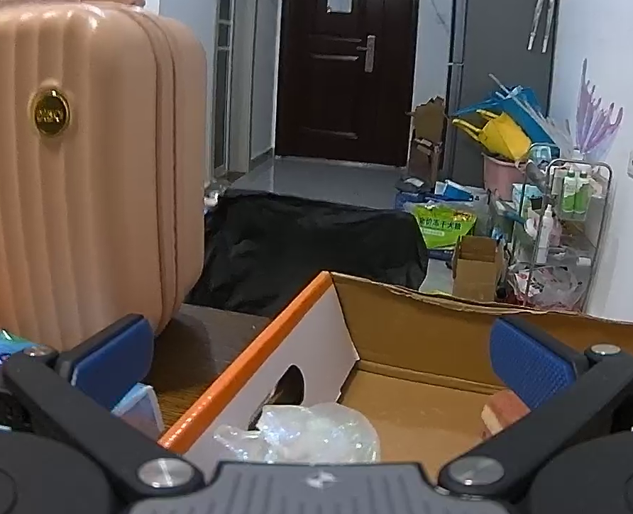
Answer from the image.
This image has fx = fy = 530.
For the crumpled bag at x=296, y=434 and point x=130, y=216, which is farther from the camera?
Point x=130, y=216 is further away.
